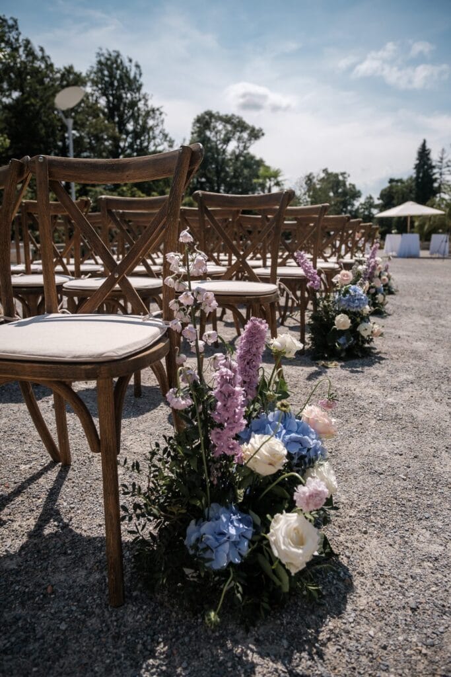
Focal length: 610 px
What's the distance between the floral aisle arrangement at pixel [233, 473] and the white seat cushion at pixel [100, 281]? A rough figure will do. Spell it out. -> Four feet
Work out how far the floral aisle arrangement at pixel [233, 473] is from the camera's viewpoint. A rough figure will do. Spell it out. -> Four feet
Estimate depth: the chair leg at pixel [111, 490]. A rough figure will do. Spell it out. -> Four feet
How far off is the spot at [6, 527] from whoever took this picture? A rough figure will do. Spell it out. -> Four feet
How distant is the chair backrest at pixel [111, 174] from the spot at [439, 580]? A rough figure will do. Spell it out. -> Four feet
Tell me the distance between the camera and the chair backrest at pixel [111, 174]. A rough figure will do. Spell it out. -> Five feet
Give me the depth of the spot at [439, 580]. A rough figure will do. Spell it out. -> Four feet
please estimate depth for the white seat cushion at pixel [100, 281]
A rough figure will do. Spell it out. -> Seven feet
